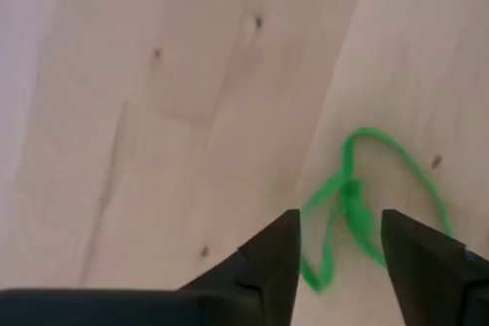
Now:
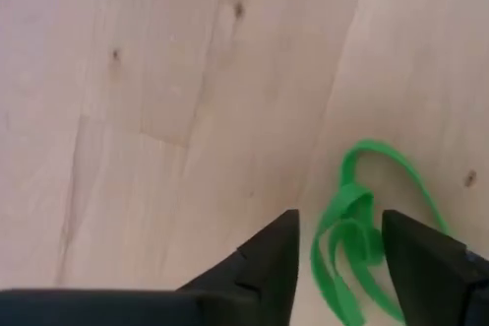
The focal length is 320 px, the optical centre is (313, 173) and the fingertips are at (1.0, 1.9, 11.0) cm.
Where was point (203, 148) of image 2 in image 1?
[221, 133]
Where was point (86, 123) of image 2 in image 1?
[126, 109]
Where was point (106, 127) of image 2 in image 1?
[142, 112]
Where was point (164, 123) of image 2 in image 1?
[191, 111]
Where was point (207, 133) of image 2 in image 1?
[225, 120]
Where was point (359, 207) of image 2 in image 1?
[352, 186]
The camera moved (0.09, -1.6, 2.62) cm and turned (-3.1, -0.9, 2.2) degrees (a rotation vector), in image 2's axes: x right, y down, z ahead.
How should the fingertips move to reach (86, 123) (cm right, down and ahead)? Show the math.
Match in image 1: (126, 109)
Lens distortion: small
With the camera's turn undone = (126, 109) rotated by (3.1, 0.9, -2.2) degrees = (128, 99)
Disparity in x = 128 - 86 = 42 px
Pixels from centre = 128 - 313 = -185 px
Depth = (focal length * move right - pixels from centre * move ahead) / disparity = (320 * 0.09 - (-185) * 2.62) / 42 = (28.8 - (-484.7)) / 42 = 513.5 / 42 = 12.2 cm
Right of the camera = (x - centre x) * depth / focal length = (86 - 313) * 12.2 / 320 = -8.7 cm
Down from the camera = (y - centre y) * depth / focal length = (123 - 173) * 12.2 / 320 = -1.9 cm
Offset = (right, down, depth) - fingertips = (-8.7, -1.9, 12.2) - (1.0, 1.9, 11.0) = (-9.7, -3.8, 1.2) cm
Between the fingers? no
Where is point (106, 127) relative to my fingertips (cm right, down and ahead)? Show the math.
Match in image 1: (142, 112)
Lens distortion: small
With the camera's turn undone = (142, 112) rotated by (3.1, 0.9, -2.2) degrees = (144, 101)
Disparity in x = 144 - 106 = 38 px
Pixels from centre = 144 - 313 = -169 px
Depth = (focal length * move right - pixels from centre * move ahead) / disparity = (320 * 0.09 - (-169) * 2.62) / 38 = (28.8 - (-442.78)) / 38 = 471.58 / 38 = 12.4 cm
Right of the camera = (x - centre x) * depth / focal length = (106 - 313) * 12.4 / 320 = -8.0 cm
Down from the camera = (y - centre y) * depth / focal length = (127 - 173) * 12.4 / 320 = -1.8 cm
Offset = (right, down, depth) - fingertips = (-8.0, -1.8, 12.4) - (1.0, 1.9, 11.0) = (-9.0, -3.7, 1.4) cm
Between the fingers? no
